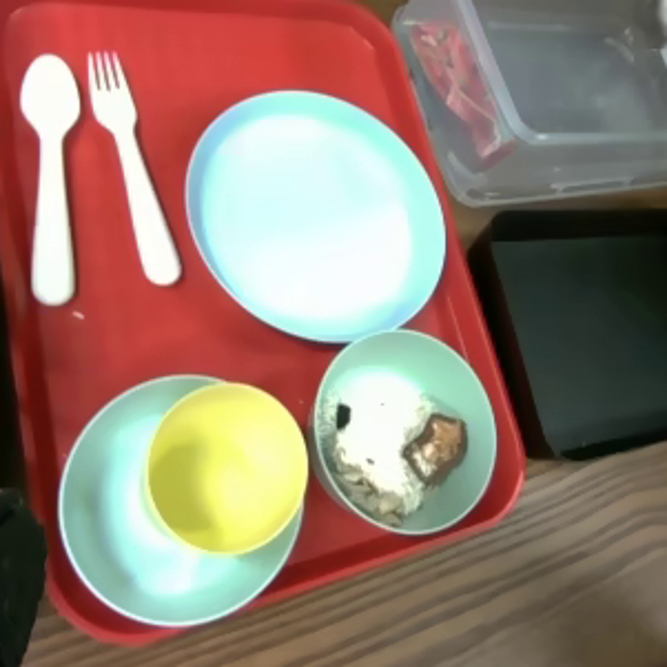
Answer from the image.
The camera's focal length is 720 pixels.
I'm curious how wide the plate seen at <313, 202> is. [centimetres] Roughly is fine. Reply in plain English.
About 19 cm.
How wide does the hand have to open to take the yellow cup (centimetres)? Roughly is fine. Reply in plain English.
7 cm or so.
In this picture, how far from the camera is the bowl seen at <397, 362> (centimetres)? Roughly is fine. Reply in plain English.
It's about 47 cm away.
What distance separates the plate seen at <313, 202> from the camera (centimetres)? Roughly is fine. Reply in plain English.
Roughly 50 cm from the viewpoint.
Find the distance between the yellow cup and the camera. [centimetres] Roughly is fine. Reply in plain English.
It's about 34 cm away.
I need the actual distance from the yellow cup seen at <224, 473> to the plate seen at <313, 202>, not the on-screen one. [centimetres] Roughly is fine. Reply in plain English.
22 cm
